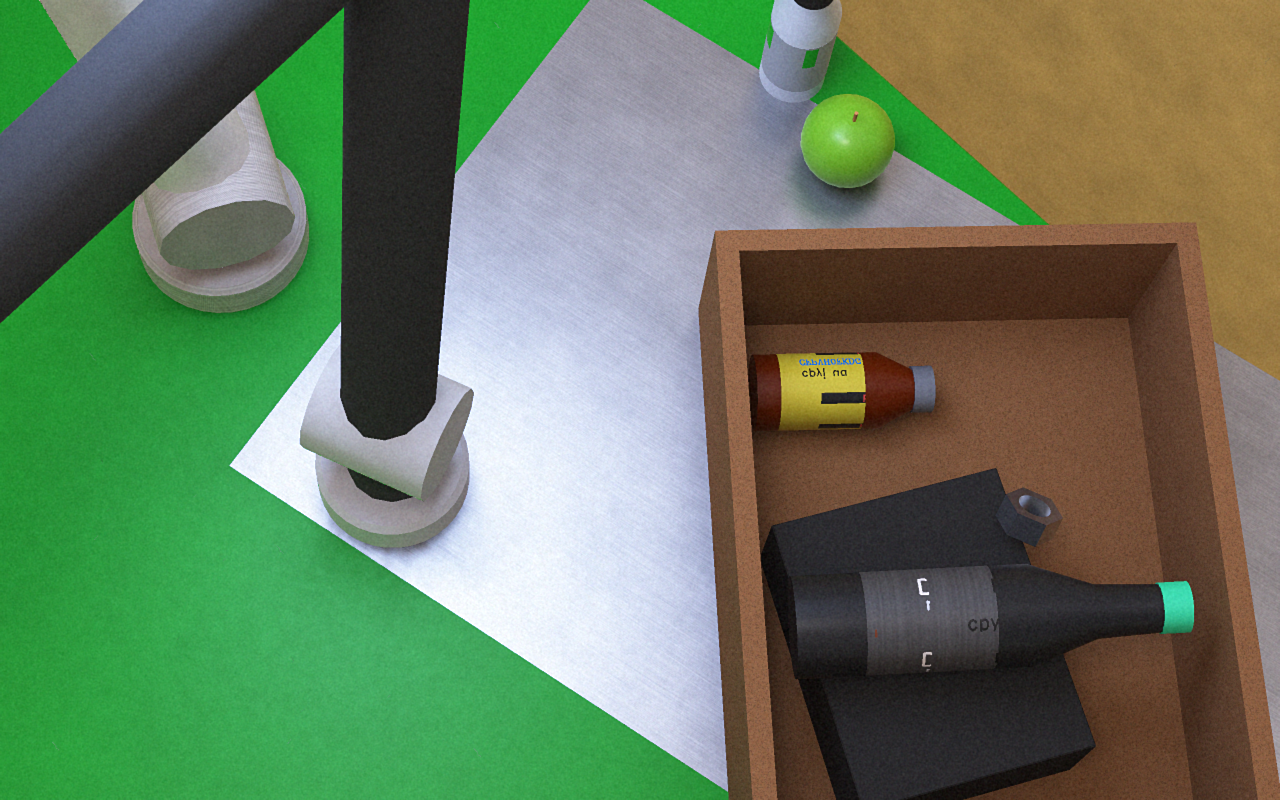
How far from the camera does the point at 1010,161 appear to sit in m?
2.187

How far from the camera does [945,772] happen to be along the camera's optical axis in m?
1.341

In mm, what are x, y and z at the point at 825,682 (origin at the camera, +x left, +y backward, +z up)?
(-109, -1356, -167)

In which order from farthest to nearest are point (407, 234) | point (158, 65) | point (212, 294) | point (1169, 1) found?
point (1169, 1) > point (212, 294) > point (407, 234) > point (158, 65)

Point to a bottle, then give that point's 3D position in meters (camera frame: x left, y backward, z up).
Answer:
(834,391), at (-0.122, -1.445, 0.005)

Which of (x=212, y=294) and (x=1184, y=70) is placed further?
(x=1184, y=70)

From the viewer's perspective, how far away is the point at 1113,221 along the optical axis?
2.121m

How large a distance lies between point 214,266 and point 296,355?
0.084 m

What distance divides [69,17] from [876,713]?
600 millimetres

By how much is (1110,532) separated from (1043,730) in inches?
6.86

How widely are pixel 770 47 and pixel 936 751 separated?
0.486 m

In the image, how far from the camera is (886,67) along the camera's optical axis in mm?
2243

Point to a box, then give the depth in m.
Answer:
(928,711), 1.353 m

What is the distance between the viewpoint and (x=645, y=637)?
4.698ft

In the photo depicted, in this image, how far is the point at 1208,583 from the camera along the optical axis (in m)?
1.374

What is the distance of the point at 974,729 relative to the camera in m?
1.351

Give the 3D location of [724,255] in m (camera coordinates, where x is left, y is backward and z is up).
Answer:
(-0.051, -1.398, 0.088)

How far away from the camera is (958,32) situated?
82.65 inches

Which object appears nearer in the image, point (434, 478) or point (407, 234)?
point (407, 234)
